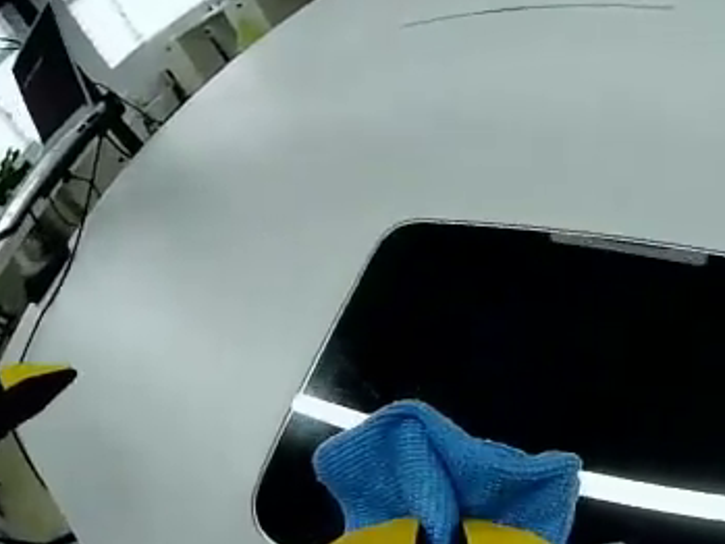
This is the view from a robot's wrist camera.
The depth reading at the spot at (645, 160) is 0.19 m.
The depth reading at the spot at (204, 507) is 0.17 m.
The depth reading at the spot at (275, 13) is 3.23 m.
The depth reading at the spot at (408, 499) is 0.11 m.
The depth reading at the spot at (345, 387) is 0.18 m.
